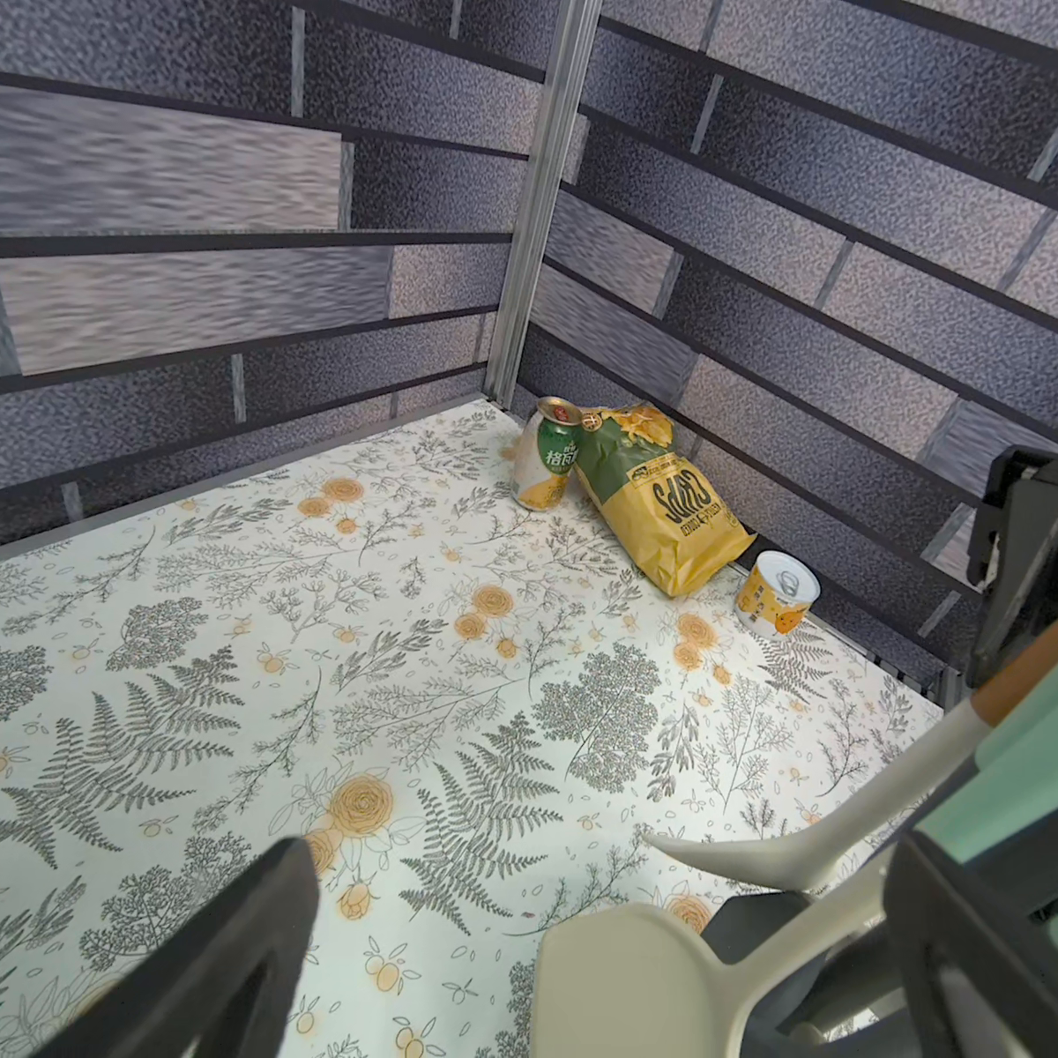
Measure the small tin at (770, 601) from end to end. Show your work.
Actual size ~ 8.9 cm
Endpoints: (752, 629), (798, 561)
Size in pixels = sqrt((798 - 752)**2 + (629 - 561)**2) = 82 px
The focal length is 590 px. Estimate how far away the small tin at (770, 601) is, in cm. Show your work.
Depth = focal length * actual size / size in pixels = 590 * 8.9 / 82 = 64.0 cm
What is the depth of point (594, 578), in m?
0.65
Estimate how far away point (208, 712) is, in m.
0.41
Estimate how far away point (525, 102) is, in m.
0.72
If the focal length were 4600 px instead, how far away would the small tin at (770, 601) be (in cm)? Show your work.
Depth = focal length * actual size / size in pixels = 4600 * 8.9 / 82 = 499.3 cm
